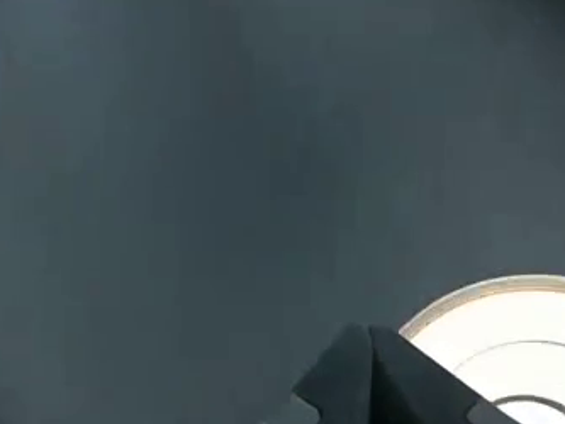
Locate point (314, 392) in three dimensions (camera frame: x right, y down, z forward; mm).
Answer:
(4, 24, 73)

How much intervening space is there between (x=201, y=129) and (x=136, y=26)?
8.4 centimetres

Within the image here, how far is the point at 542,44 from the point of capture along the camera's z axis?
0.678 ft

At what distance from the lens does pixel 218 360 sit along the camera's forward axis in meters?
0.195

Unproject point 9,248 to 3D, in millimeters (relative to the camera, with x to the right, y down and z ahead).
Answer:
(-122, 17, 254)

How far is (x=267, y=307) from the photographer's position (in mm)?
198

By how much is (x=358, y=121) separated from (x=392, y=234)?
0.170ft

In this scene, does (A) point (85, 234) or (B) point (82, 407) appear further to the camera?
(A) point (85, 234)

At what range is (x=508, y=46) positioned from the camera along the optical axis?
0.693 feet

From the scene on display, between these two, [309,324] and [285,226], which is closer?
[309,324]

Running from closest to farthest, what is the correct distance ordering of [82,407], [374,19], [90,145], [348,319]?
[348,319]
[82,407]
[374,19]
[90,145]

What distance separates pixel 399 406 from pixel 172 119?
0.203 metres

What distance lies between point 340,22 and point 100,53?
0.413 ft

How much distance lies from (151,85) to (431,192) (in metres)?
0.146

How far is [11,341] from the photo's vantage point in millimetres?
230

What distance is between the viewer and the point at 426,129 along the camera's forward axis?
0.207 meters

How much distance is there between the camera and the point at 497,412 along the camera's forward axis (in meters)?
0.066

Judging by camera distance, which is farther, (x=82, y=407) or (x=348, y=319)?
(x=82, y=407)

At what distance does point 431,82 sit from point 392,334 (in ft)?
0.477

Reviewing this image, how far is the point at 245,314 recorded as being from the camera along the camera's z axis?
0.199 metres

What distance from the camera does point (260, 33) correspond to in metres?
0.260

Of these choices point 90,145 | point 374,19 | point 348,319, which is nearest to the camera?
point 348,319

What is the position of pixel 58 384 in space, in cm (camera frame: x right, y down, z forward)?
(-8.6, 6.7, 21.4)
